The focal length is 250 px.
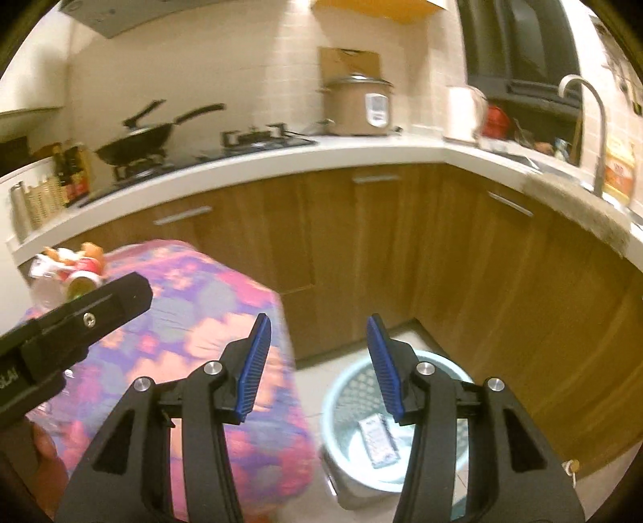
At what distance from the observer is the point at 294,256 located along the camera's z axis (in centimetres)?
67.0

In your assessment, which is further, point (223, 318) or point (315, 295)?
point (315, 295)

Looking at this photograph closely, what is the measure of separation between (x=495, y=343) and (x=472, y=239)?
0.334 meters

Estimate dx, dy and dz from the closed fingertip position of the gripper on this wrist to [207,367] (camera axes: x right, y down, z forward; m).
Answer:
(-0.041, 0.000, -0.055)

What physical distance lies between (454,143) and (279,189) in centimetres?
68.3

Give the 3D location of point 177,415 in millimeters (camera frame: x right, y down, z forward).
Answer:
(-48, 52, 61)

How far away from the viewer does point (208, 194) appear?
1.660 ft

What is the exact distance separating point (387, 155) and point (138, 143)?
2.429 feet

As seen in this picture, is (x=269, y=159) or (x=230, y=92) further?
(x=230, y=92)

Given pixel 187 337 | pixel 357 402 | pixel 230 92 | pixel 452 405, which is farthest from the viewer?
pixel 230 92

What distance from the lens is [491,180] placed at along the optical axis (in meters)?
0.507

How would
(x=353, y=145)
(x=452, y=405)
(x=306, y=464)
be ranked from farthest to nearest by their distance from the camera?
(x=353, y=145) > (x=306, y=464) > (x=452, y=405)

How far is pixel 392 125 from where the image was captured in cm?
112.6

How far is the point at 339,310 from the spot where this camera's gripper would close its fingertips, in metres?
0.726

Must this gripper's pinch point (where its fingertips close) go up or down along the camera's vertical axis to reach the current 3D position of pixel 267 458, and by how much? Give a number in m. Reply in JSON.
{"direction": "down", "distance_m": 0.128}

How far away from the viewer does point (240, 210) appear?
21.81 inches

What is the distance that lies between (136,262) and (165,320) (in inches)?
7.64

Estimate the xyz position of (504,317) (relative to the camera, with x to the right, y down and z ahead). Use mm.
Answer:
(528, 160, 555)

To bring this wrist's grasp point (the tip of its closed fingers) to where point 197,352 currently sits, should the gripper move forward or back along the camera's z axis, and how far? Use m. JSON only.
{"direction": "forward", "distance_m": 0.087}

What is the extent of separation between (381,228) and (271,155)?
1.269ft

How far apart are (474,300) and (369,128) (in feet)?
2.240

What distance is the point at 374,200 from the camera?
662 millimetres

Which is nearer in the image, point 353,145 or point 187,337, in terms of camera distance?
point 187,337

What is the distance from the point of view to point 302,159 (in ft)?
1.739

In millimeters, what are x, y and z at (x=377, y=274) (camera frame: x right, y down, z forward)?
(190, 44, 814)

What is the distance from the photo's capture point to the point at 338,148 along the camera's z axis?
542 millimetres

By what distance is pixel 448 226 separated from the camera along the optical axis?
72.7 cm
